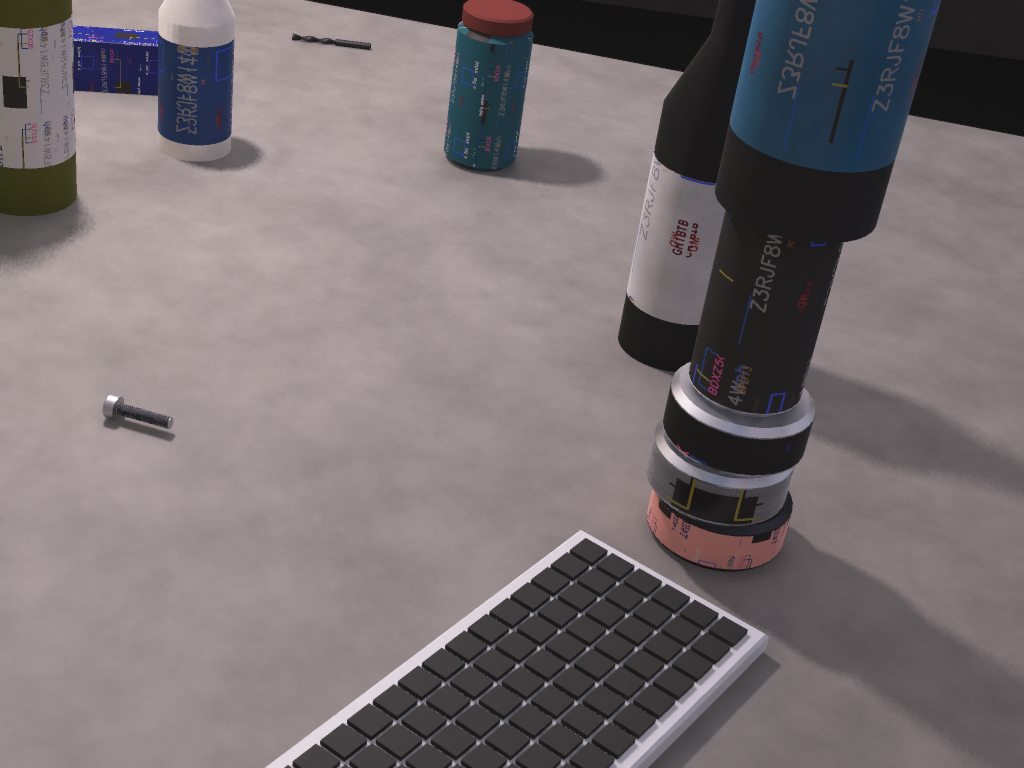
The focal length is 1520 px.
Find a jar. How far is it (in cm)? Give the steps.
Pixel: (488, 84)
Edges: (452, 79), (525, 90)
Size in pixels = sqrt((525 - 452)**2 + (90 - 79)**2) = 74 px
Actual size ~ 6.4 cm
Depth = focal length * actual size / size in pixels = 1520 * 6.4 / 74 = 131.5 cm
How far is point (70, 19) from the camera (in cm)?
112.0
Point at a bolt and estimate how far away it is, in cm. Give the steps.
Pixel: (139, 414)
Edges: (104, 404), (172, 423)
Size in pixels = sqrt((172 - 104)**2 + (423 - 404)**2) = 71 px
Actual size ~ 4.4 cm
Depth = focal length * actual size / size in pixels = 1520 * 4.4 / 71 = 94.2 cm
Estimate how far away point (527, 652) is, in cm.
80.3
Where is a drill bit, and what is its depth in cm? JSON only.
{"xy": [336, 42], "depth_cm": 155.0}
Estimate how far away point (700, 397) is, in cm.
87.2
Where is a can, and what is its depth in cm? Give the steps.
Pixel: (761, 319)
Edges: (704, 304), (817, 335)
Size in pixels = sqrt((817 - 704)**2 + (335 - 304)**2) = 117 px
Actual size ~ 6.5 cm
Depth = focal length * actual size / size in pixels = 1520 * 6.5 / 117 = 84.4 cm
